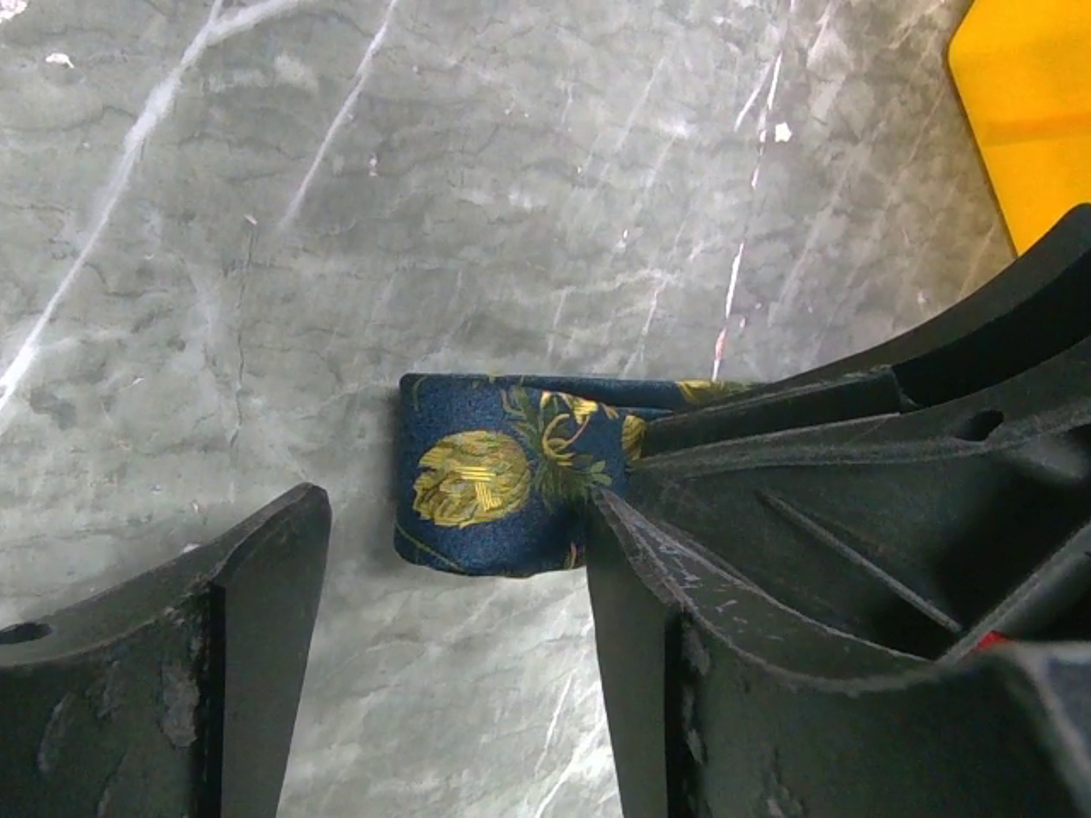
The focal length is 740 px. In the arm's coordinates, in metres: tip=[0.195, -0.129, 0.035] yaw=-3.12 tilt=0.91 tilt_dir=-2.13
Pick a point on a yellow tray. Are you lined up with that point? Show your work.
Yellow tray: pixel (1085, 106)
Spot straight below the gripper: (435, 491)
Gap right in the image ≈ 0.236 m
Gap up in the image ≈ 0.105 m
Image right, in the arm's axes = (cos(yaw), sin(yaw)) = (cos(-3.12), sin(-3.12)) = (-1.000, -0.022)
Image up, in the arm's axes = (-sin(yaw), cos(yaw)) = (0.022, -1.000)
Move = gap right · image right + gap up · image up = 0.236 · (-1.000, -0.022) + 0.105 · (0.022, -1.000) = (-0.234, -0.110) m
Target = tip + move = (0.195, -0.129) + (-0.234, -0.110) = (-0.039, -0.239) m
Distance to move = √((-0.234)² + (-0.110)²) = 0.259 m
Lined up (within 0.02 m)? 0.259 ≥ 0.02, so no
